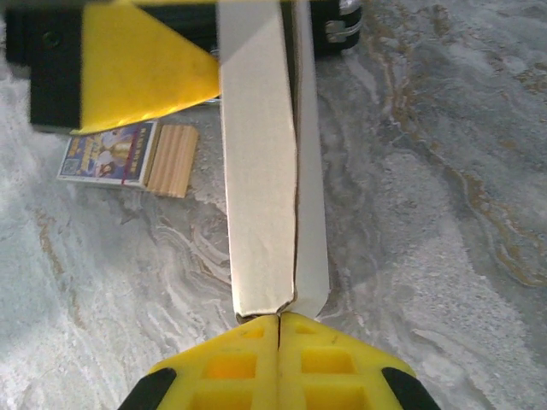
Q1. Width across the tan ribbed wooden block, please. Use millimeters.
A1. 32

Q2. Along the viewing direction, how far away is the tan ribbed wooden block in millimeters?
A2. 275

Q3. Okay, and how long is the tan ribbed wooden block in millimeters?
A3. 62

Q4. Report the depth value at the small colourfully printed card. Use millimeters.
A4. 287

